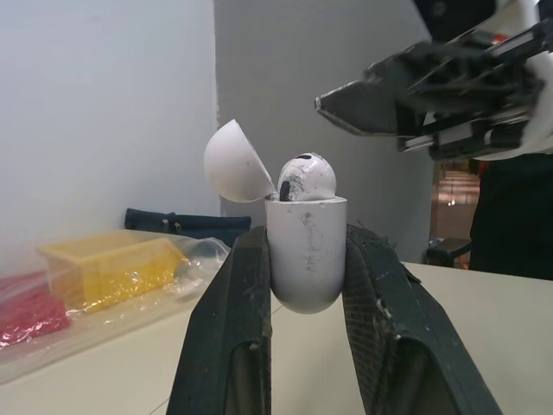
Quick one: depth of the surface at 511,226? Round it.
0.84 m.
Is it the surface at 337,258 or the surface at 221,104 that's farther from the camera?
The surface at 221,104.
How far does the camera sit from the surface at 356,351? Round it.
0.08 m.
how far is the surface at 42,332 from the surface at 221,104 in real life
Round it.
0.69 m.
